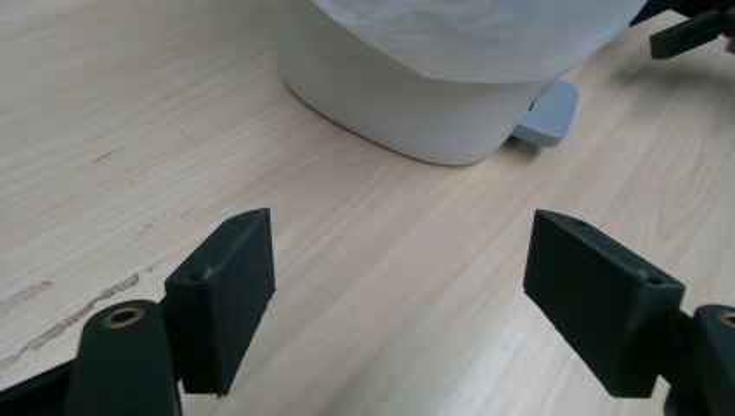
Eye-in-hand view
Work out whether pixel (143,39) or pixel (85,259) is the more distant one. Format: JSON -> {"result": "pixel (143,39)"}
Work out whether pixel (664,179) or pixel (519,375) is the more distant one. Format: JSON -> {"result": "pixel (664,179)"}
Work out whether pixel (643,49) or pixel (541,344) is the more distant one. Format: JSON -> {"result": "pixel (643,49)"}
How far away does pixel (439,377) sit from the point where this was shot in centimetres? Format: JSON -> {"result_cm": 17.5}
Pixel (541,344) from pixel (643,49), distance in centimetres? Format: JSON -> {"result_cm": 35.6}
